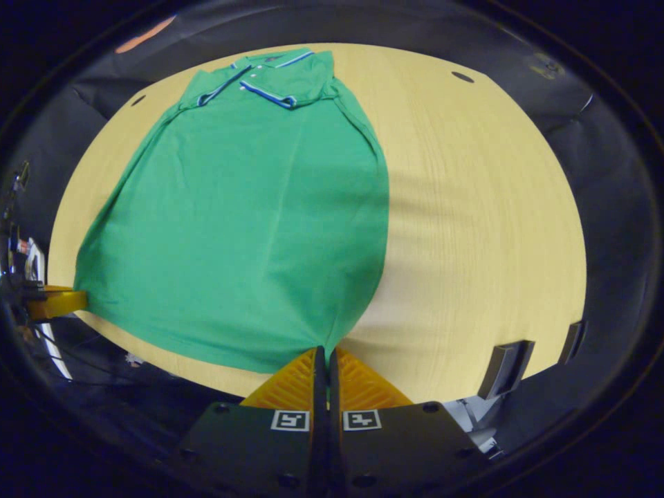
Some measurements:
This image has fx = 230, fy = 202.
Depth to the spot at pixel <344, 261>, please. [centimetres] Number only. 18.3
Depth to the spot at pixel <284, 99>, please. [centimetres] Number only. 21.3
Depth to the spot at pixel <292, 328>, please. [centimetres] Number only. 16.8
Depth to the spot at pixel <395, 277>, please. [centimetres] Number only. 18.2
Depth to the spot at pixel <330, 122>, please. [centimetres] Number only. 21.5
Depth to the spot at pixel <169, 301>, please. [centimetres] Number only. 17.2
